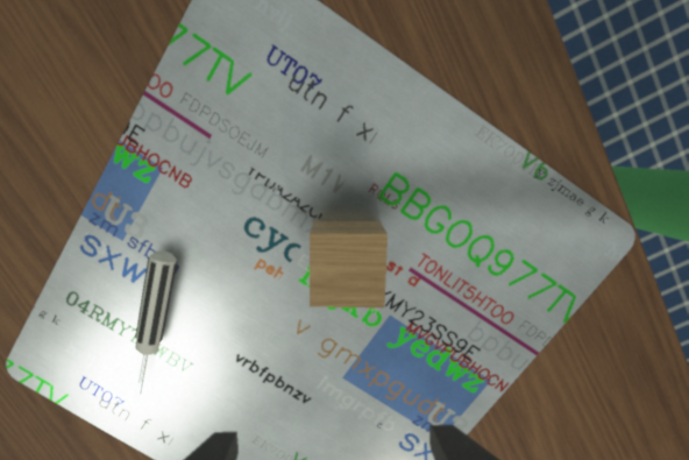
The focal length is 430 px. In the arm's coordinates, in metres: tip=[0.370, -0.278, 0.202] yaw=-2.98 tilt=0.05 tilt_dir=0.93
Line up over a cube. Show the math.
Cube: at (347, 264)
Going straight down, the gripper lands at: (335, 285)
Gap right in the image ≈ 0.007 m
Gap up in the image ≈ 0.012 m
Image right, in the arm's axes = (cos(yaw), sin(yaw)) = (cos(-2.98), sin(-2.98)) = (-0.987, -0.161)
Image up, in the arm's axes = (-sin(yaw), cos(yaw)) = (0.161, -0.987)
Move = gap right · image right + gap up · image up = 0.007 · (-0.987, -0.161) + 0.012 · (0.161, -0.987) = (-0.005, -0.013) m
Target = tip + move = (0.370, -0.278) + (-0.005, -0.013) = (0.365, -0.291) m
Distance to move = √((-0.005)² + (-0.013)²) = 0.014 m
Lined up already (within 0.02 m)? 0.014 < 0.02, so yes
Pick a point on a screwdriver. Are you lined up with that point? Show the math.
Screwdriver: at (154, 308)
Going straight down, the gripper lands at: (335, 285)
Gap right in the image ≈ -0.119 m
Gap up in the image ≈ -0.019 m
Image right, in the arm's axes = (cos(yaw), sin(yaw)) = (cos(-2.98), sin(-2.98)) = (-0.987, -0.161)
Image up, in the arm's axes = (-sin(yaw), cos(yaw)) = (0.161, -0.987)
Move = gap right · image right + gap up · image up = -0.119 · (-0.987, -0.161) + (-0.019) · (0.161, -0.987) = (0.114, 0.038) m
Target = tip + move = (0.370, -0.278) + (0.114, 0.038) = (0.484, -0.240) m
Distance to move = √(0.114² + 0.038²) = 0.120 m
Lined up (within 0.02 m)? 0.120 ≥ 0.02, so no
